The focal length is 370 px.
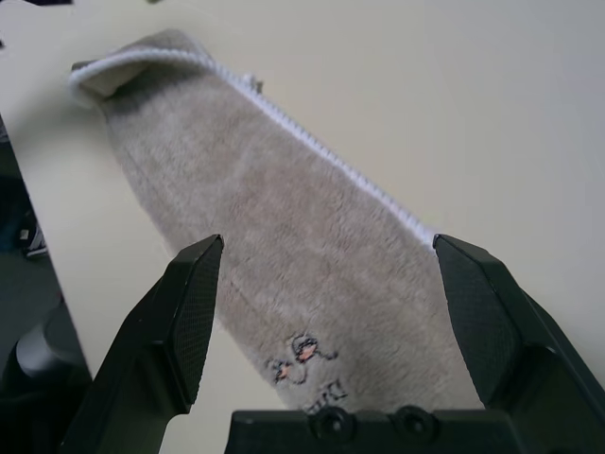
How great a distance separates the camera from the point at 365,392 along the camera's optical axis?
0.653 feet

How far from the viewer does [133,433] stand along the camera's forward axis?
72 mm

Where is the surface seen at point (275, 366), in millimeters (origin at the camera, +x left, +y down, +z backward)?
(13, 84, -222)

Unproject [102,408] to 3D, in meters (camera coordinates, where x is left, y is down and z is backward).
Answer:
(0.035, 0.032, -0.065)

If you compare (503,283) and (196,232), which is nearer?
(503,283)

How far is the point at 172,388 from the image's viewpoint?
3.39 inches

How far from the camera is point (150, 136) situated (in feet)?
1.08

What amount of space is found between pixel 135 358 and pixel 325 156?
21.0 centimetres

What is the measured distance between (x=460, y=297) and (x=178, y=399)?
8.1 cm

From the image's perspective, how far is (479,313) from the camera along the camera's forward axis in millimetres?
96

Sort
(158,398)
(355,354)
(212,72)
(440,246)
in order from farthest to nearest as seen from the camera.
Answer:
(212,72)
(355,354)
(440,246)
(158,398)

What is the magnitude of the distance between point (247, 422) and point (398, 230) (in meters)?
0.18

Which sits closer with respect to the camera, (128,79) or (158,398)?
(158,398)

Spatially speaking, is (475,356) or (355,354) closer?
(475,356)

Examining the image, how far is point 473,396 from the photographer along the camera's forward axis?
183mm

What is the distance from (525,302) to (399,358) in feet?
0.41

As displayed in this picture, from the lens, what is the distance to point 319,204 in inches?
9.86

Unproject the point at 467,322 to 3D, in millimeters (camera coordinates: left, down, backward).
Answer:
(-47, 26, -103)

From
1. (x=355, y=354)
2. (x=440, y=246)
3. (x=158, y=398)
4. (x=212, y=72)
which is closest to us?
(x=158, y=398)

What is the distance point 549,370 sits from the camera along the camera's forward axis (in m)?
0.07

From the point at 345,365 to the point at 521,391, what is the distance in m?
0.13

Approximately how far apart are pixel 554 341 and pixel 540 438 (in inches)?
0.82

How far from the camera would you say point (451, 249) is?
11.5cm
